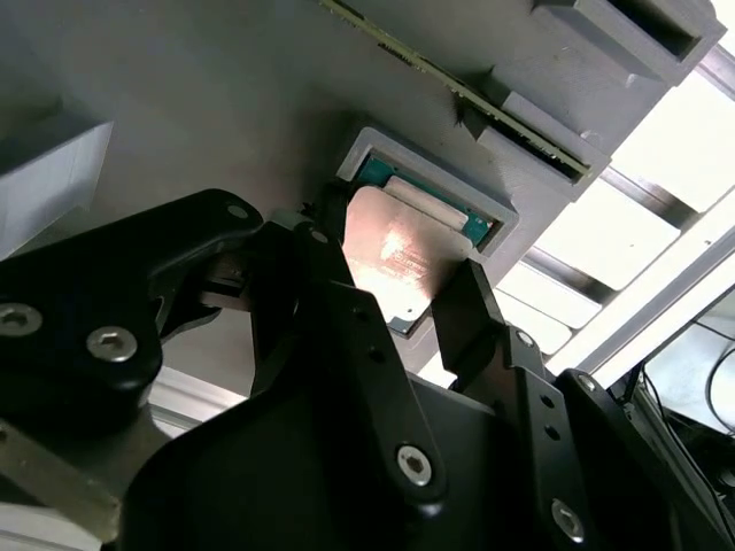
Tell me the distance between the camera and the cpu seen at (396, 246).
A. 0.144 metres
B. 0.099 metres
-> A. 0.144 metres
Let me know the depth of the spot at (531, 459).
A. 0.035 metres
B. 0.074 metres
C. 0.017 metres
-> B. 0.074 metres
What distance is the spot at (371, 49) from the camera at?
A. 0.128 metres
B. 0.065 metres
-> A. 0.128 metres
